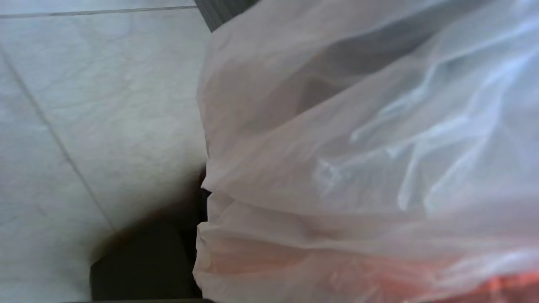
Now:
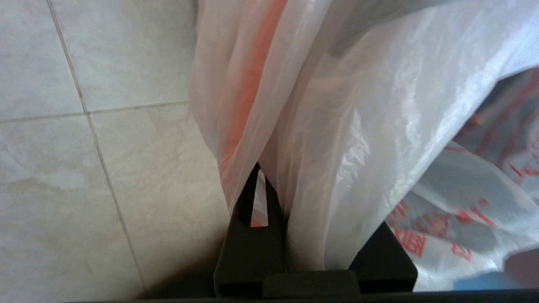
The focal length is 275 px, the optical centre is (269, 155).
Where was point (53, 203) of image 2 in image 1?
out of view
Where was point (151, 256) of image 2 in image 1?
[115, 199]
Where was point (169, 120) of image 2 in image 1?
[106, 36]
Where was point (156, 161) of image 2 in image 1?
[98, 90]
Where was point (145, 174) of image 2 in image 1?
[88, 106]
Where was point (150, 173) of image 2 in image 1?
[94, 105]
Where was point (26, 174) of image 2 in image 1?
out of view
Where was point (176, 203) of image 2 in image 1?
[134, 142]
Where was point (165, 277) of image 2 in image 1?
[135, 220]
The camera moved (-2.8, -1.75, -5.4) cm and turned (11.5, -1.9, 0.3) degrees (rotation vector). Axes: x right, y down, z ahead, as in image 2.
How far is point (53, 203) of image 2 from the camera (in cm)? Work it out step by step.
In image 1: out of view, so can't triangulate
Depth: about 35.6 cm
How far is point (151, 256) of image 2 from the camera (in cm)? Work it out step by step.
In image 1: (115, 199)
Lens distortion: small
Without the rotation = (115, 199) rotated by (-11.5, 1.9, -0.3) degrees = (119, 258)
Disparity in x = 119 - 151 = -32 px
Pixels from centre = 119 - 269 = -150 px
Depth = (focal length * move right - pixels from centre * move ahead) / disparity = (275 * (-2.8) - (-150) * (-5.4)) / (-32) = (-770 - 810) / (-32) = -1580 / (-32) = 49.4 cm
